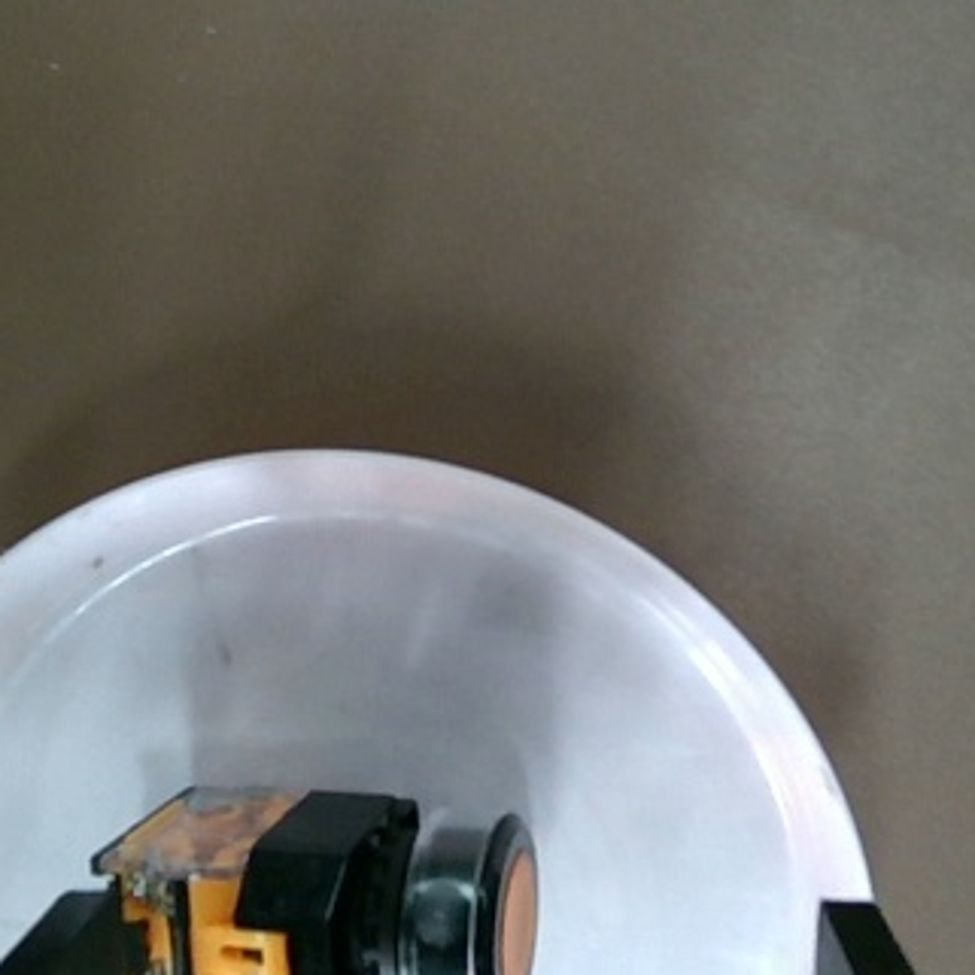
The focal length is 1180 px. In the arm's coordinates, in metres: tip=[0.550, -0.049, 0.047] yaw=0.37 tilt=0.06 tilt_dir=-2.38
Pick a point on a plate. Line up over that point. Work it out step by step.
Plate: pixel (305, 618)
Where the gripper would land: (497, 860)
Offset right in the picture ≈ -0.037 m
Offset up in the picture ≈ 0.032 m
Picture right, in the arm's axes = (cos(yaw), sin(yaw)) = (cos(0.37), sin(0.37)) = (0.932, 0.362)
Picture up, in the arm's axes = (-sin(yaw), cos(yaw)) = (-0.362, 0.932)
Move = offset right · picture right + offset up · picture up = -0.037 · (0.932, 0.362) + 0.032 · (-0.362, 0.932) = (-0.046, 0.016) m
New position = tip + move = (0.550, -0.049) + (-0.046, 0.016) = (0.504, -0.033) m
Length of the move = √((-0.046)² + 0.016²) = 0.049 m
Already lined up (within 0.02 m)? 0.049 ≥ 0.02, so no
